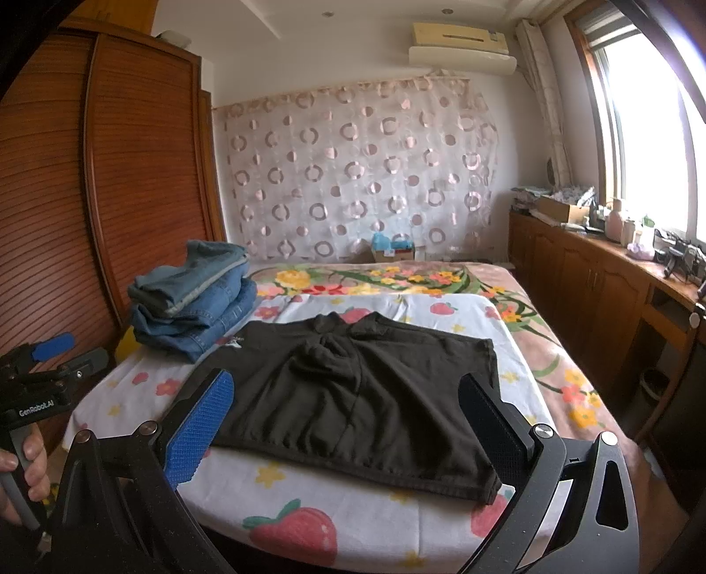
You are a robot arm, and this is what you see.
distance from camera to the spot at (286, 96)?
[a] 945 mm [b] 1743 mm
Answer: [b] 1743 mm
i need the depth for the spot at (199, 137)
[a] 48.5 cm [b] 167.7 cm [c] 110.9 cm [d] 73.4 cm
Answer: [c] 110.9 cm
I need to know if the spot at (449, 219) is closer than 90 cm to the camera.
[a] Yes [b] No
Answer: [b] No
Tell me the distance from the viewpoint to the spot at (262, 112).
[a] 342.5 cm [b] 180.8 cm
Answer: [b] 180.8 cm
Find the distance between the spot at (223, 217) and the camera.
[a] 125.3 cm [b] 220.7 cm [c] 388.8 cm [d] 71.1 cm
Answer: [b] 220.7 cm
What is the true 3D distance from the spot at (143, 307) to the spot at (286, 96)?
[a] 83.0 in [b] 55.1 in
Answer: [a] 83.0 in
